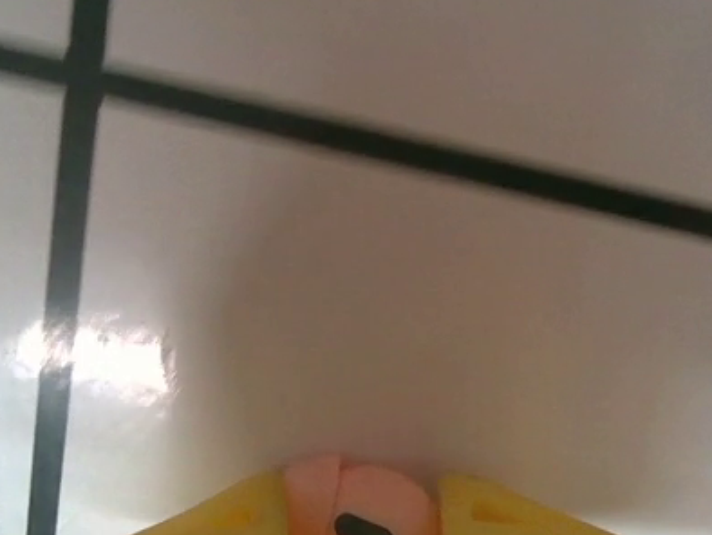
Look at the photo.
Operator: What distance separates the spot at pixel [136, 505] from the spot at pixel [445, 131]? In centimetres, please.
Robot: I'd say 6.4 cm.
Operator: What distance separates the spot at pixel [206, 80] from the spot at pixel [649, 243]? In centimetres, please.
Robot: I'd say 5.3 cm.
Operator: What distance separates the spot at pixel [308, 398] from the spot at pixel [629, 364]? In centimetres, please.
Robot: I'd say 4.0 cm.
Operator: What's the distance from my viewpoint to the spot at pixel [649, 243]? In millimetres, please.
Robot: I'd estimate 82 mm.
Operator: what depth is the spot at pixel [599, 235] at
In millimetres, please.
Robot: It's 81 mm away.
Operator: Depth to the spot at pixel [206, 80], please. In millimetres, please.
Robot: Roughly 75 mm.
